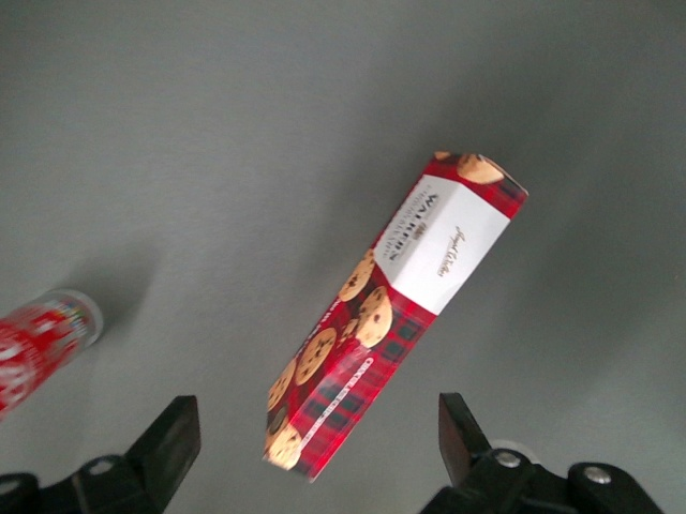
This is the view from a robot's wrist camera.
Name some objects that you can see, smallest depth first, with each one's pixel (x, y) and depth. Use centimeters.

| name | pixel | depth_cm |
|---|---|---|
| red cookie box | [452, 215] | 23.6 |
| red soda can | [41, 336] | 25.6 |

